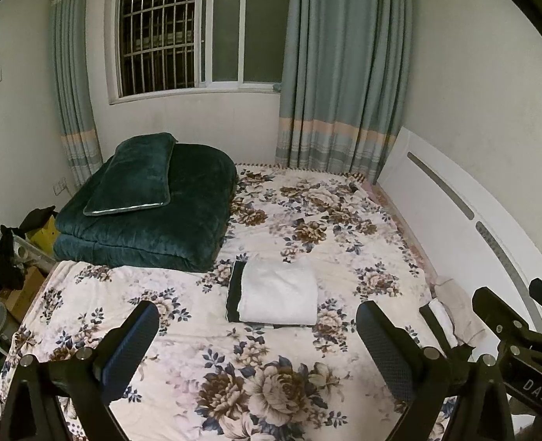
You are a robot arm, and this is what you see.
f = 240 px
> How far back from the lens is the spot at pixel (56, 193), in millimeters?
Looks like 1499 millimeters.
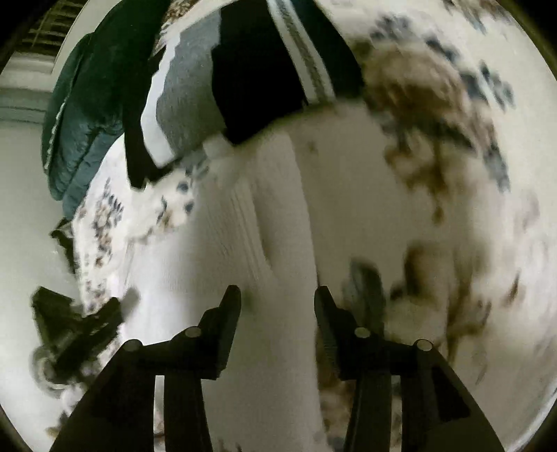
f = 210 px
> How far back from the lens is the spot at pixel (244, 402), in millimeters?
Looks like 164 millimeters.
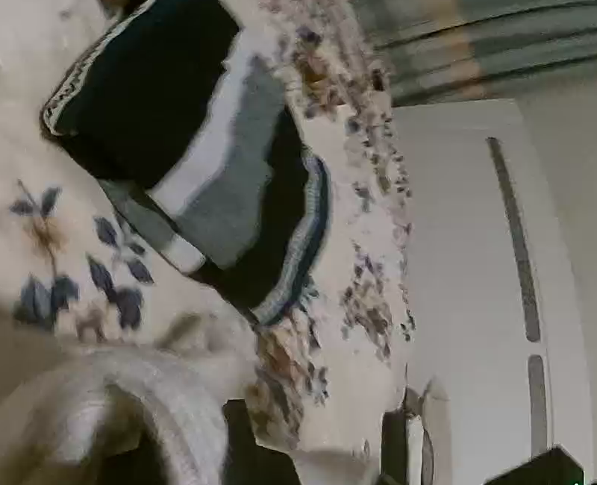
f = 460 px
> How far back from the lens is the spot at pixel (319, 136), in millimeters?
Looks like 687 millimeters.
